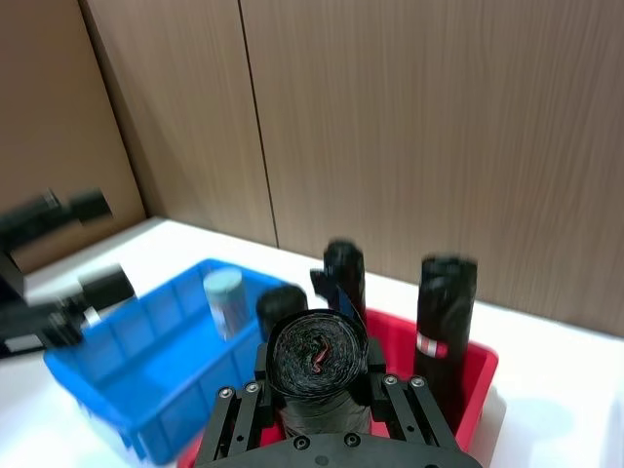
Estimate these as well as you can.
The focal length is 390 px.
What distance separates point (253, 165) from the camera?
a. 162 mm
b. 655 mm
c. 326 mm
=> b
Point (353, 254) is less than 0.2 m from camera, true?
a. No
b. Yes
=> a
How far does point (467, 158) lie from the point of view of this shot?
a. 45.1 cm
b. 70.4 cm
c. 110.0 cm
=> a
